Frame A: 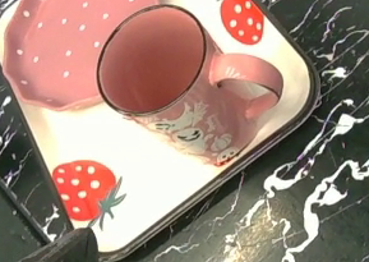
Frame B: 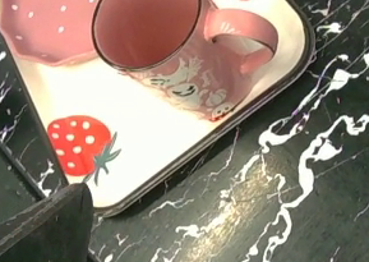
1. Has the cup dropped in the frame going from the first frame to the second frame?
no
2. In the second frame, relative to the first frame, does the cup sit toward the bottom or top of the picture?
top
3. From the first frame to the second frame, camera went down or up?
down
